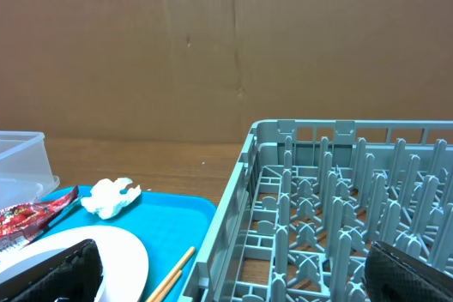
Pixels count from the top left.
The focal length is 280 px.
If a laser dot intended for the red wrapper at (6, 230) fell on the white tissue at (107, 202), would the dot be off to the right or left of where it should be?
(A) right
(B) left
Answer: A
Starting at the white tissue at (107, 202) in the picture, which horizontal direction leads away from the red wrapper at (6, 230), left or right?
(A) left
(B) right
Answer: B
